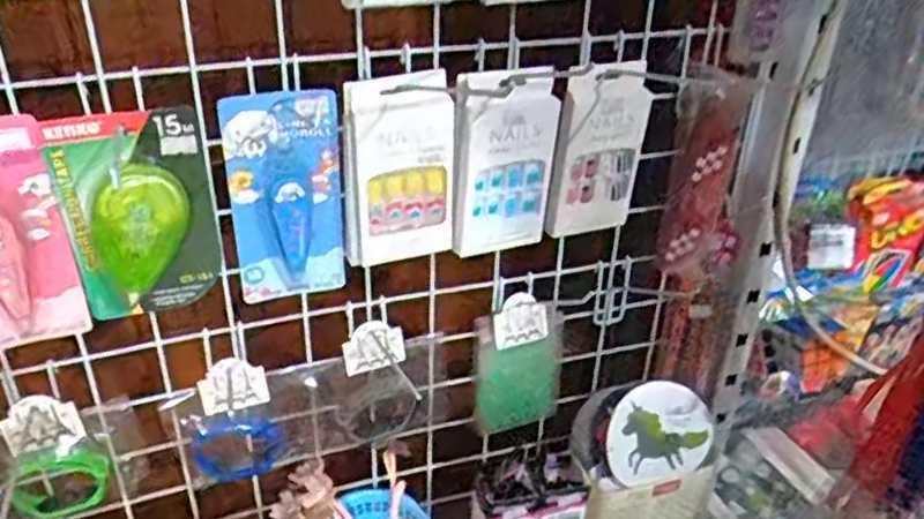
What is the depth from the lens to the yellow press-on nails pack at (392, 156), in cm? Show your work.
Opposite edges: (397, 74), (402, 260)
True size parallel to the image plane ≈ 12.8 cm
Size in the image = sqrt((402 - 397)^2 + (260 - 74)^2) = 186 px
Focal length ≈ 780 px
Distance = focal length * true size / size in the image = 780 * 12.8 / 186 = 53.7 cm
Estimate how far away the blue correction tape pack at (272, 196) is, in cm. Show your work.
Opposite edges: (272, 92), (300, 294)
True size parallel to the image plane ≈ 14.1 cm
Size in the image = sqrt((300 - 272)^2 + (294 - 92)^2) = 204 px
Distance = focal length * true size / size in the image = 780 * 14.1 / 204 = 53.9 cm
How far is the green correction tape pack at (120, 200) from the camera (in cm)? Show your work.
Opposite edges: (115, 112), (153, 311)
True size parallel to the image plane ≈ 13.1 cm
Size in the image = sqrt((153 - 115)^2 + (311 - 112)^2) = 203 px
Distance = focal length * true size / size in the image = 780 * 13.1 / 203 = 50.3 cm
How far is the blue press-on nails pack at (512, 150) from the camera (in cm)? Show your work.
Opposite edges: (504, 69), (499, 251)
True size parallel to the image plane ≈ 13.1 cm
Size in the image = sqrt((504 - 499)^2 + (251 - 69)^2) = 182 px
Distance = focal length * true size / size in the image = 780 * 13.1 / 182 = 56.1 cm
